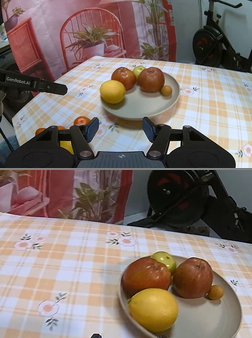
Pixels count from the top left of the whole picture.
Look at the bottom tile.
Question: What is the depth value of the beige plate located at column 210, row 327?
(A) 31.2 cm
(B) 8.1 cm
(C) 12.7 cm
(D) 19.9 cm
Answer: A

Question: Teleop here, how wide is the yellow lemon located at column 152, row 310 so I can set the jaws?
(A) 2.2 cm
(B) 1.4 cm
(C) 3.5 cm
(D) 5.5 cm
Answer: D

Question: Estimate the camera's range to the yellow lemon located at column 152, row 310.
(A) 26.1 cm
(B) 36.7 cm
(C) 18.6 cm
(D) 51.5 cm
Answer: A

